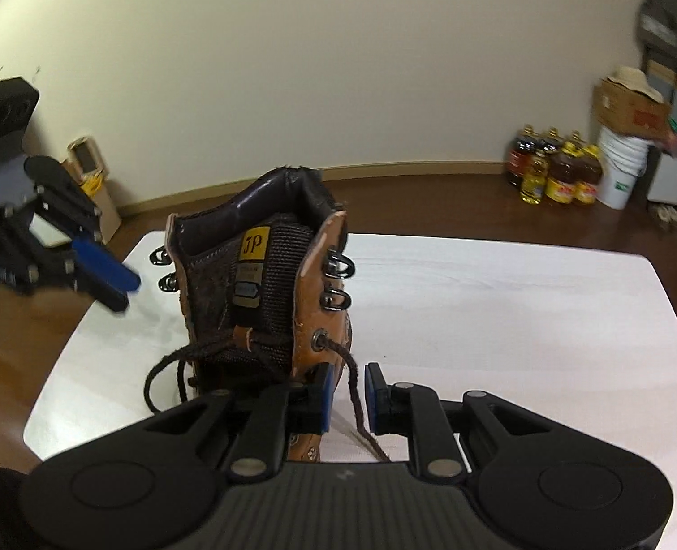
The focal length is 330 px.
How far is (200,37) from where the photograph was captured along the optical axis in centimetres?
123.5

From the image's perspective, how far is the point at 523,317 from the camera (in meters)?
0.288

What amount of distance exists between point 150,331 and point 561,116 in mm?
2021

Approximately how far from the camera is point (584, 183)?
133.4cm

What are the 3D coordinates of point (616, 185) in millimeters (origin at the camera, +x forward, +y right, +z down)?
(1239, 1439, -498)

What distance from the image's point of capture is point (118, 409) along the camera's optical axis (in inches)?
11.48

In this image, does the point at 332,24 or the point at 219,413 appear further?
the point at 332,24

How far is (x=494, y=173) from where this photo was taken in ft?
5.578

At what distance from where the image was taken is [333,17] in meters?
1.199

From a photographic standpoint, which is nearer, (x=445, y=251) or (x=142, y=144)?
(x=445, y=251)

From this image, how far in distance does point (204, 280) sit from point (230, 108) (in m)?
1.702

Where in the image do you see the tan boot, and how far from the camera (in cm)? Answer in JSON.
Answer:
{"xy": [273, 304], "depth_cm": 13.2}

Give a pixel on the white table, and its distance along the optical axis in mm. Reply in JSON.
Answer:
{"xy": [502, 312], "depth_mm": 297}

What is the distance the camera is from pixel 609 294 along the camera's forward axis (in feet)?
0.919

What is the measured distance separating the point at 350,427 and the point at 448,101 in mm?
1656

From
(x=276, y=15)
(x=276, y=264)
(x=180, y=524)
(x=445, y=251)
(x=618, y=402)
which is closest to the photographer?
(x=180, y=524)

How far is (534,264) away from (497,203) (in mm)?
1344

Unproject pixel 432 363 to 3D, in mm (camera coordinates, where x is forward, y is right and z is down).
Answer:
(272, 81, 76)

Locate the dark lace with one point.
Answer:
(354, 401)

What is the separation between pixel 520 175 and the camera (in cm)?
154.8
